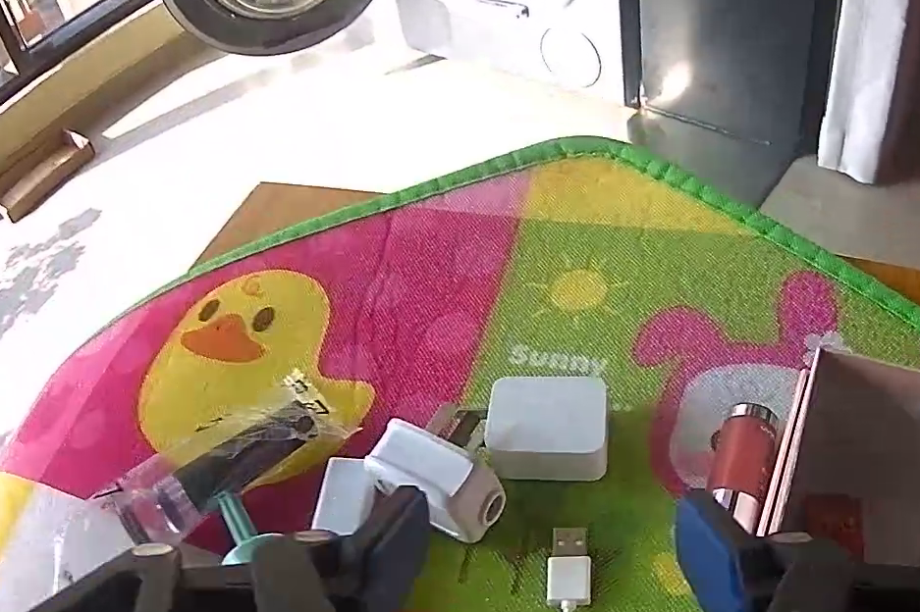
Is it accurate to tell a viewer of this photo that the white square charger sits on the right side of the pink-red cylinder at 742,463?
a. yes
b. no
b
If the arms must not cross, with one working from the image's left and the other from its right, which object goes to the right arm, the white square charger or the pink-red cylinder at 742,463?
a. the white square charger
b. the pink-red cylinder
b
